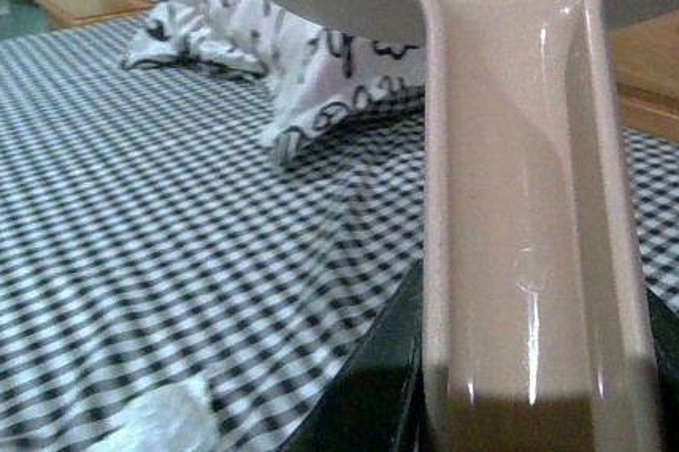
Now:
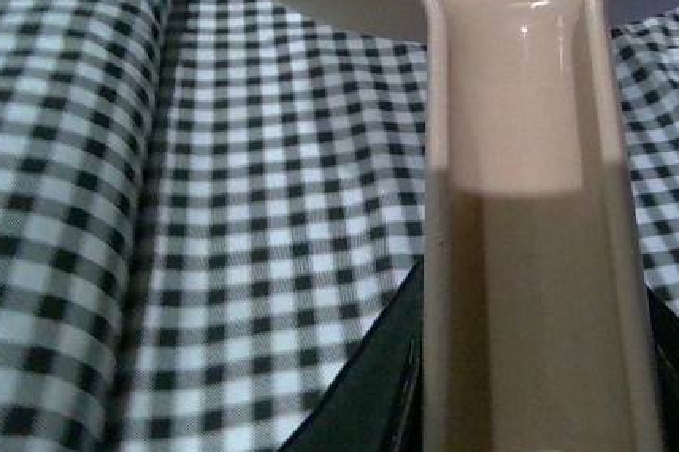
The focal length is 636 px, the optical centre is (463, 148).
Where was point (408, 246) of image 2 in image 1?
out of view
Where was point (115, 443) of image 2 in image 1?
out of view
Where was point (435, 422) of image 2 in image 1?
on the gripper
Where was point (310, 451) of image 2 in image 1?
on the gripper
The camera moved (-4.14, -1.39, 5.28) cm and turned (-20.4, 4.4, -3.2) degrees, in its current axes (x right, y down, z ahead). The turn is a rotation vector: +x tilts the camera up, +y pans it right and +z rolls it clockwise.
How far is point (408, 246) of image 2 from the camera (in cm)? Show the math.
In image 1: out of view, so can't triangulate
Estimated depth ≈ 33.0 cm
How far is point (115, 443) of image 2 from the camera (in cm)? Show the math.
In image 1: out of view, so can't triangulate
Estimated depth ≈ 25.2 cm
